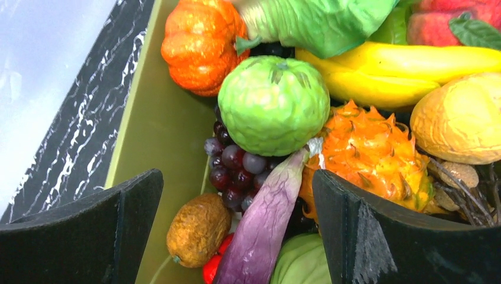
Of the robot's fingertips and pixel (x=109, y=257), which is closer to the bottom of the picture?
Pixel (x=109, y=257) is closer to the bottom edge than the robot's fingertips.
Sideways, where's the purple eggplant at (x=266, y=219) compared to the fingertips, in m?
Just about 0.019 m to the right.
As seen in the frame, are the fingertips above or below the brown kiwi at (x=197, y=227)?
The fingertips appear above the brown kiwi at (x=197, y=227) in the frame.
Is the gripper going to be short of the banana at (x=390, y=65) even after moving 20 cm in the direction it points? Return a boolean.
false
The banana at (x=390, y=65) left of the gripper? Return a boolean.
false
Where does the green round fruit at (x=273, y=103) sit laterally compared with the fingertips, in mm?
22 mm to the right.
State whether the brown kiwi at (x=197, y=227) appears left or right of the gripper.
Should be left.
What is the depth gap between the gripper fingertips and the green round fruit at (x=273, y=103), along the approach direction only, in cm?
2.9 cm along the approach axis.
